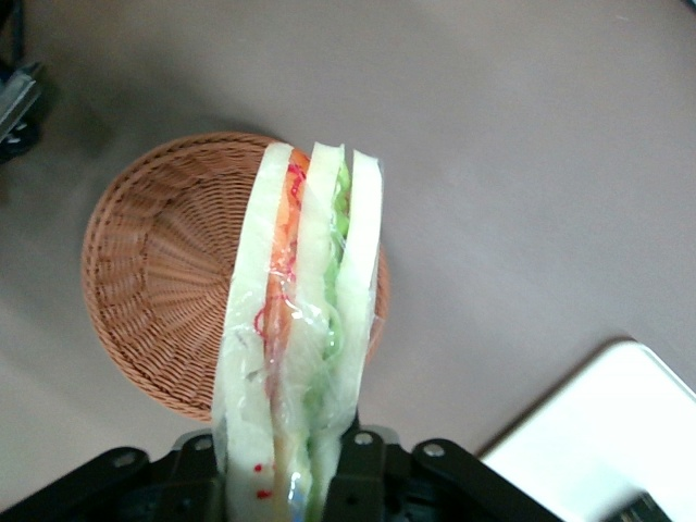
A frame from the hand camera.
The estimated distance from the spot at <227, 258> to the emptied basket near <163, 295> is 8.3 centimeters.
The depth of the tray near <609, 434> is 49.8 centimeters.
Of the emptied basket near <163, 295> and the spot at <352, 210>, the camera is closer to the spot at <352, 210>.
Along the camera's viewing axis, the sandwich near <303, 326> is 13.1 centimeters out.
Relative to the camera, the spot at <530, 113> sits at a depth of 41.2 centimeters.
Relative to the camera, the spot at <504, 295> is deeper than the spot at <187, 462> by 35.3 centimeters.
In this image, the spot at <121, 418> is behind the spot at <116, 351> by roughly 8.0 centimeters.
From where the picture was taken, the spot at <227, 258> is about 43.6 centimeters away.
